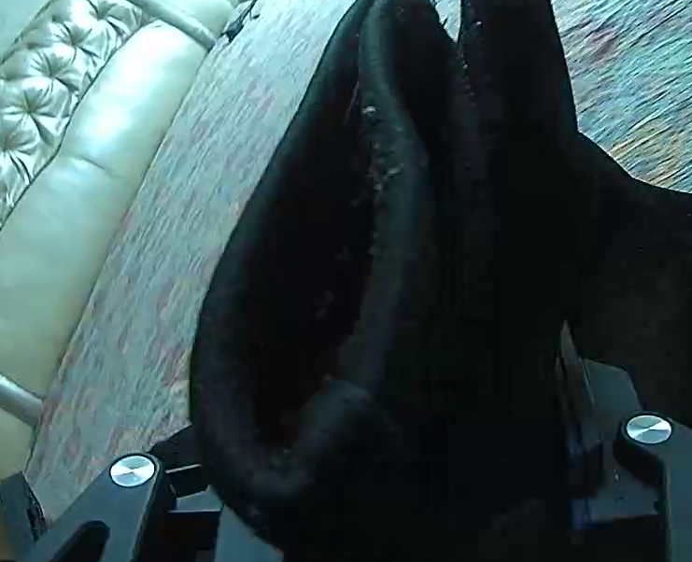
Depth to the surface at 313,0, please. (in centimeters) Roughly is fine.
approximately 113 cm
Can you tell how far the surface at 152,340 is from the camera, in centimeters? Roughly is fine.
approximately 79 cm
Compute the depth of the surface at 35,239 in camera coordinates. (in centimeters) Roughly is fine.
approximately 130 cm
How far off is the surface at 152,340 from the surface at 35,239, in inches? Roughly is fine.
approximately 29 in
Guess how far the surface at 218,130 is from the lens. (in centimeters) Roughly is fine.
approximately 111 cm
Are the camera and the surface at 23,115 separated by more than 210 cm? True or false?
false
